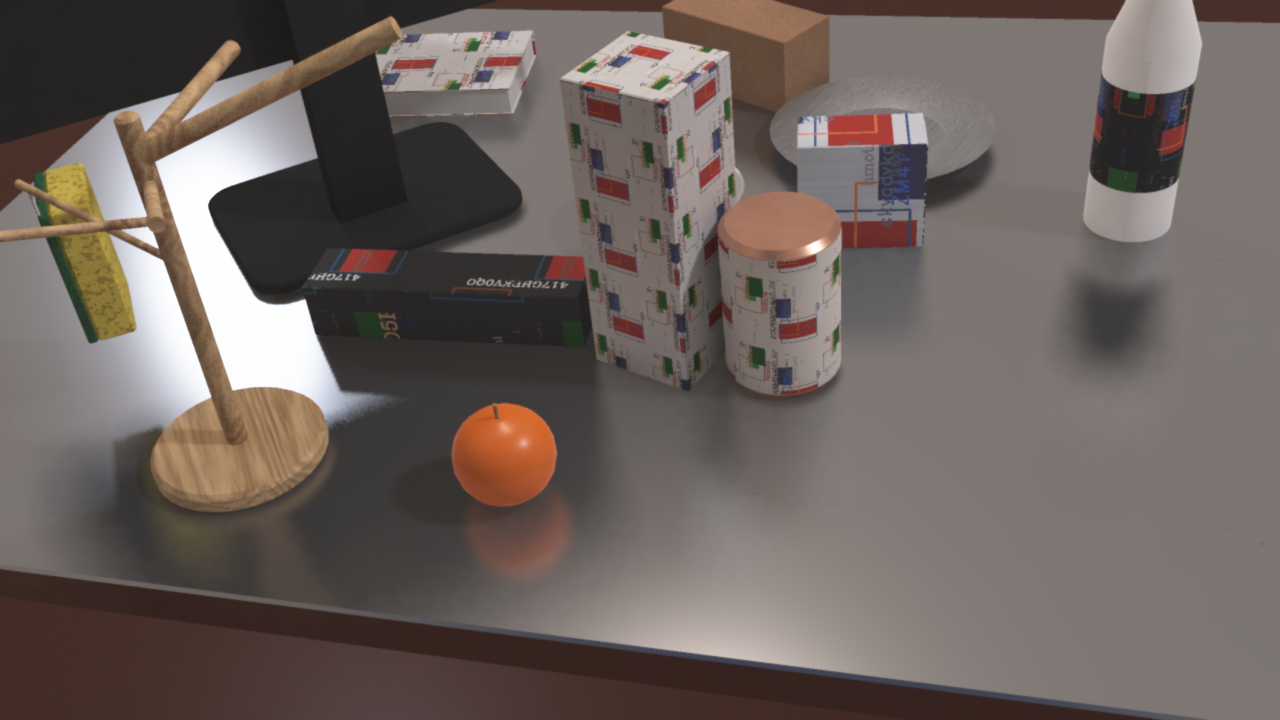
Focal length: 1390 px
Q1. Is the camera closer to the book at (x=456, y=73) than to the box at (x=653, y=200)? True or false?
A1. False

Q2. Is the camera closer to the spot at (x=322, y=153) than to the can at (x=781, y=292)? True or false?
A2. False

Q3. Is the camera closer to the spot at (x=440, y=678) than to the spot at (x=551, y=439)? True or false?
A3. False

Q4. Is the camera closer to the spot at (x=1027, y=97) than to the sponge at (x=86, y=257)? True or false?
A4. False

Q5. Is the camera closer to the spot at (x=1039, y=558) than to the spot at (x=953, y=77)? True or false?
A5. True

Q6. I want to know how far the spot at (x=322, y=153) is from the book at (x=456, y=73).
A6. ~22.9 cm

